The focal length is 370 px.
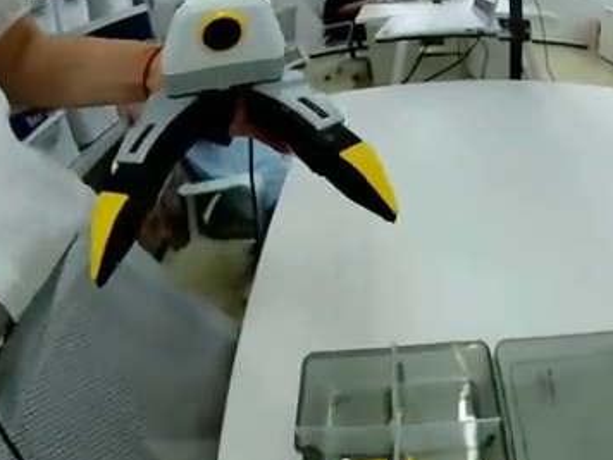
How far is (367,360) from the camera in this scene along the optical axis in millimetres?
209

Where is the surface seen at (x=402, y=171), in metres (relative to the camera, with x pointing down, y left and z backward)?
(-0.073, -0.112, -0.427)

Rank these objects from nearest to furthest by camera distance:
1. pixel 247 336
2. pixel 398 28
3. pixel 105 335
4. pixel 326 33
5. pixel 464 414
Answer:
pixel 464 414 → pixel 105 335 → pixel 247 336 → pixel 398 28 → pixel 326 33

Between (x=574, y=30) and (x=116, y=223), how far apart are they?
203.93 inches

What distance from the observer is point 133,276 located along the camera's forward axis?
256mm

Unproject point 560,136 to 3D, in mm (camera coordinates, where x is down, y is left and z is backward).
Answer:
(-153, -347, -419)

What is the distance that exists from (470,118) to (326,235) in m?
0.32

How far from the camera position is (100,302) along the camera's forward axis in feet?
0.75

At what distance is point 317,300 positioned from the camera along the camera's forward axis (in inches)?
12.18

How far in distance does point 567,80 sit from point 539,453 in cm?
345.1

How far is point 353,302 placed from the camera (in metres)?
0.29

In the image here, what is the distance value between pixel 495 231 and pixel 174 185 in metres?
0.92

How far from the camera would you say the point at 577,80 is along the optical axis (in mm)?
2432

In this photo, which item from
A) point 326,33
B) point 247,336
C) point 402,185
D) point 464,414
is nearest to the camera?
point 464,414

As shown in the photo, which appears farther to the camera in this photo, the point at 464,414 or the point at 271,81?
the point at 271,81

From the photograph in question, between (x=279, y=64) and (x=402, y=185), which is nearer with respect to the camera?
(x=279, y=64)

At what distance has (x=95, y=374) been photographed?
7.99 inches

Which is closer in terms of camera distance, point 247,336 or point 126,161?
point 126,161

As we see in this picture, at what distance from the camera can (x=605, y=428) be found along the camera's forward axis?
0.13 m

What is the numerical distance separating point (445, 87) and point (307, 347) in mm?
576

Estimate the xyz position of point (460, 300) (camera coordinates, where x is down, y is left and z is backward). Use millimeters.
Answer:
(54, -121, -265)

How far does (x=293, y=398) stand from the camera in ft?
0.80
